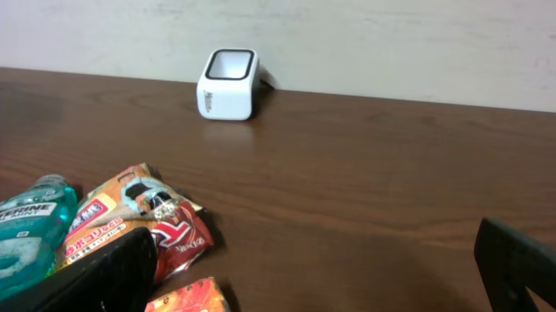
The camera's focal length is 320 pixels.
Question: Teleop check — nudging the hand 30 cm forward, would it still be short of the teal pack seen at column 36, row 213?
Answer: nope

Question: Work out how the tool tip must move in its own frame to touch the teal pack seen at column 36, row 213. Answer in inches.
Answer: The TCP reaches the teal pack seen at column 36, row 213 after a tool-frame translation of 9.1 in left, 3.8 in down and 5.5 in forward.

